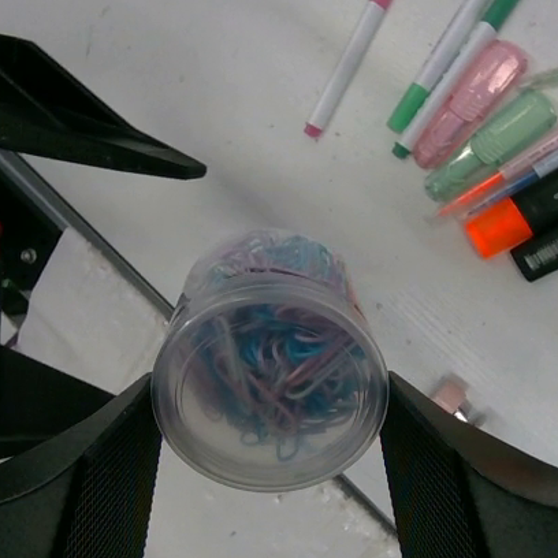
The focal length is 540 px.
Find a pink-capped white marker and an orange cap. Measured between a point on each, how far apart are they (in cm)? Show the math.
Pink-capped white marker: at (371, 8), depth ≈ 34.5 cm
Orange cap: at (499, 227), depth ≈ 32.8 cm
Offset in the image plane ≈ 16.2 cm
Depth offset = 34.5 − 32.8 = 1.7 cm
Straight-line distance = √(offset in the image plane² + depth offset²) = √(16.2² + 1.7²) = 16.3 cm
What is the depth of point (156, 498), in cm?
11.8
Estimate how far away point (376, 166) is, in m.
0.365
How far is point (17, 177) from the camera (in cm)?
48.1
